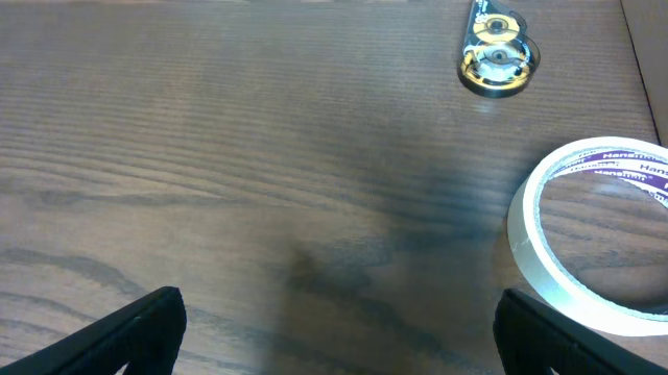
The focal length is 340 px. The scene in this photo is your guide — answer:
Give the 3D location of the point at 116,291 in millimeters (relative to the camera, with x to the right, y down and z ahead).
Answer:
(-126, 59, 191)

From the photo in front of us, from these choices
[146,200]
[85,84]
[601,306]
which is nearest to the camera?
[601,306]

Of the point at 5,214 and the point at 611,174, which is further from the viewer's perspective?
the point at 5,214

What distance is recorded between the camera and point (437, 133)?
20.8 centimetres

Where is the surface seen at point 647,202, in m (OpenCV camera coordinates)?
(0.160, 0.008, 0.174)

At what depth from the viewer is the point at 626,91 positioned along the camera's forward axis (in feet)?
0.67

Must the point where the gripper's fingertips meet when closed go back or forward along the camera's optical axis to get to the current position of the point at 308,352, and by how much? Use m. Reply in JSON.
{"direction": "forward", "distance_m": 0.069}

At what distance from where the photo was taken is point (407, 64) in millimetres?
235

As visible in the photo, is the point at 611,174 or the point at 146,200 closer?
the point at 611,174

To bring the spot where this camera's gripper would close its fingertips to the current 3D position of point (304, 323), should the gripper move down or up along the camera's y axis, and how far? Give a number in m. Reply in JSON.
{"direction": "down", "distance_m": 0.035}

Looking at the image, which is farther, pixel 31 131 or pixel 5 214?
pixel 31 131

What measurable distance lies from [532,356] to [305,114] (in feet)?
0.61

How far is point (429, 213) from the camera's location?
7.36 inches

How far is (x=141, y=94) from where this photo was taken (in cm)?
25.7

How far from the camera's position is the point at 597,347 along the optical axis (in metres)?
0.06

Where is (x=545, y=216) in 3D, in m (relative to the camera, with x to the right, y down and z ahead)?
(0.110, 0.015, 0.178)

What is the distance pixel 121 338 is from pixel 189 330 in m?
0.12

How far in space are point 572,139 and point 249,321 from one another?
8.14 inches

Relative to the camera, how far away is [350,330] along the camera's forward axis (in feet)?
0.55

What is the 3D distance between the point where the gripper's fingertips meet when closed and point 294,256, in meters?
0.09

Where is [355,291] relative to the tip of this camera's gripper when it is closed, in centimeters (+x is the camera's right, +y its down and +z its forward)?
(1.0, 1.9, 7.9)

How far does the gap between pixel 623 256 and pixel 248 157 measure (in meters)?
0.21

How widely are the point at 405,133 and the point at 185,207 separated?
14.4 cm

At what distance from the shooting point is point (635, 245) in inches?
6.52

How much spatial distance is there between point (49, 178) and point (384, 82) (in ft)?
0.79

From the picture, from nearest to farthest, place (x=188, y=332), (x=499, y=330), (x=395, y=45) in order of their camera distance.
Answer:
(x=499, y=330), (x=188, y=332), (x=395, y=45)

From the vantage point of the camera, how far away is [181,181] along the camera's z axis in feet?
0.71
